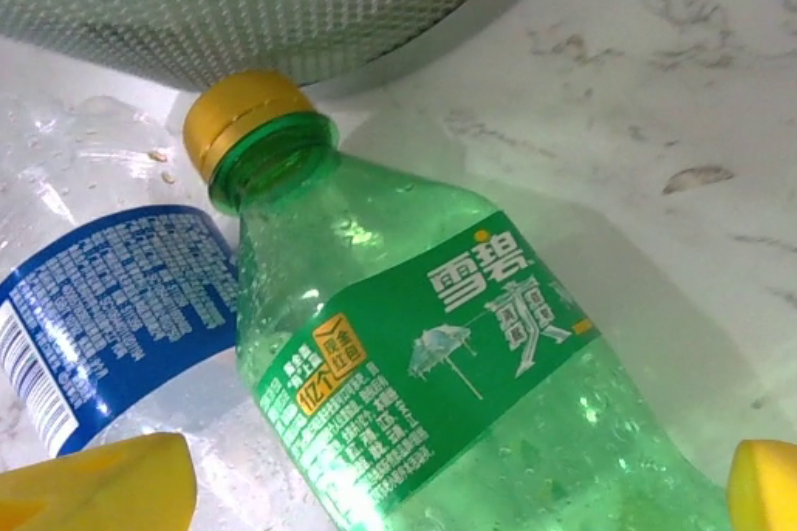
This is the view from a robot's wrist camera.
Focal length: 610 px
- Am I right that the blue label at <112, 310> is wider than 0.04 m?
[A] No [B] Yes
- B
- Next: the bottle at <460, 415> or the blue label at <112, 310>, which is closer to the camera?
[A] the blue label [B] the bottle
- B
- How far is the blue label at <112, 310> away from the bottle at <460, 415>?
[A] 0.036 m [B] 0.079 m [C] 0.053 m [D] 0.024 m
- B
